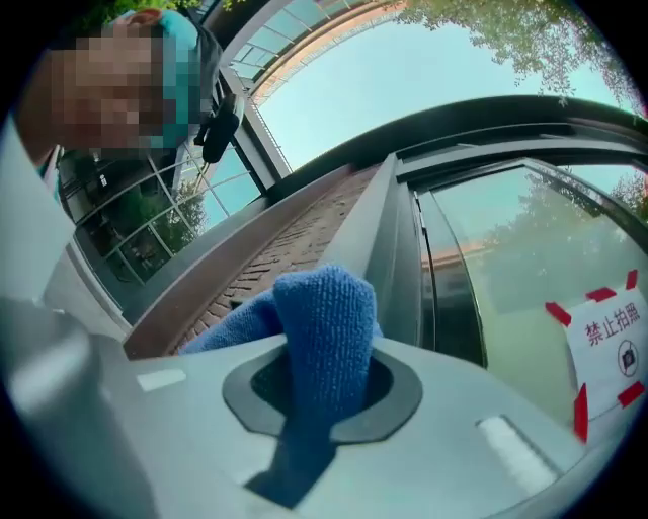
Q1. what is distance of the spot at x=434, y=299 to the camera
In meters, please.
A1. About 0.301 meters from the camera.

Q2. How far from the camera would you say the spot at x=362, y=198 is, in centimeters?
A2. It's roughly 58.4 centimeters from the lens.

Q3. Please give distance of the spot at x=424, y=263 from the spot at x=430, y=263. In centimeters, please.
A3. ~1.7 centimeters

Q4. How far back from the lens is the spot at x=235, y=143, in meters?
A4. Roughly 3.991 meters from the viewpoint.

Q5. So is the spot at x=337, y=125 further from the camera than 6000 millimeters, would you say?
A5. No.

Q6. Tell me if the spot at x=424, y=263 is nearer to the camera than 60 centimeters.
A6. Yes.

